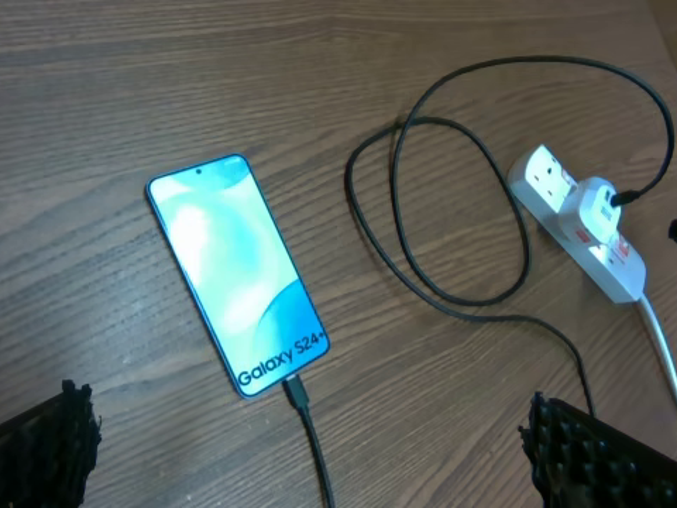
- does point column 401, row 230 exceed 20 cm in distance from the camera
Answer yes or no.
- Yes
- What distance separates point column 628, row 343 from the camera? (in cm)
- 53 cm
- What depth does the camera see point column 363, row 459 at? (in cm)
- 34 cm
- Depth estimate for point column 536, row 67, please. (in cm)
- 56 cm
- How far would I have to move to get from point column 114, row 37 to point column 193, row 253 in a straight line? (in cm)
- 16 cm
